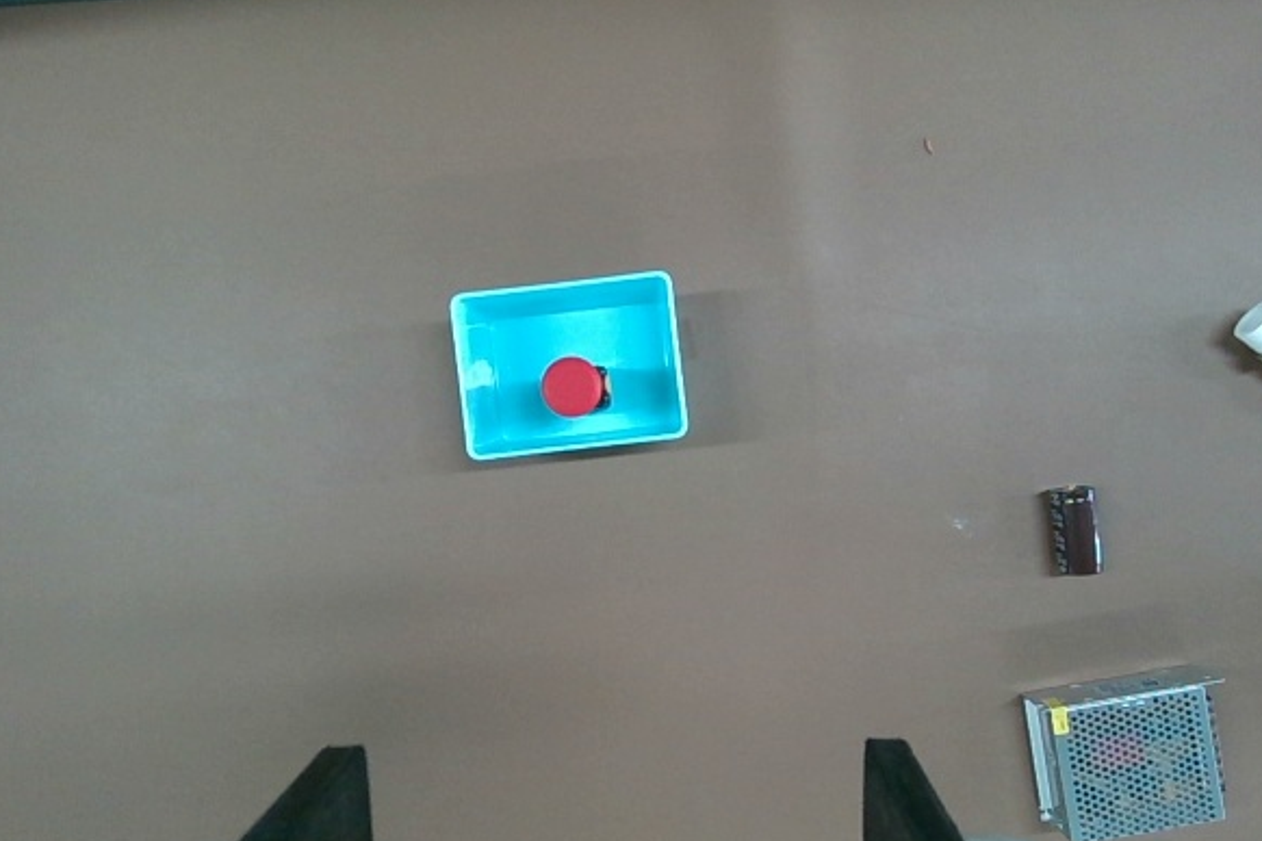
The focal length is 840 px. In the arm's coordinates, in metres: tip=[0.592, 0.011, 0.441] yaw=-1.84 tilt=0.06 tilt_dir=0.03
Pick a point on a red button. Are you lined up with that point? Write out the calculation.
Red button: at (573, 382)
Spot straight below the gripper: (673, 511)
Error right in the image ≈ -0.061 m
Error up in the image ≈ 0.092 m
Image right, in the arm's axes = (cos(yaw), sin(yaw)) = (cos(-1.84), sin(-1.84)) = (-0.266, -0.964)
Image up, in the arm's axes = (-sin(yaw), cos(yaw)) = (0.964, -0.266)
Move = error right × image right + error up × image up = -0.061 × (-0.266, -0.964) + 0.092 × (0.964, -0.266) = (0.105, 0.034) m
Target = tip + move = (0.592, 0.011) + (0.105, 0.034) = (0.697, 0.045) m
Length of the move = √(0.105² + 0.034²) = 0.110 m
Lined up (within 0.02 m)? 0.110 ≥ 0.02, so no
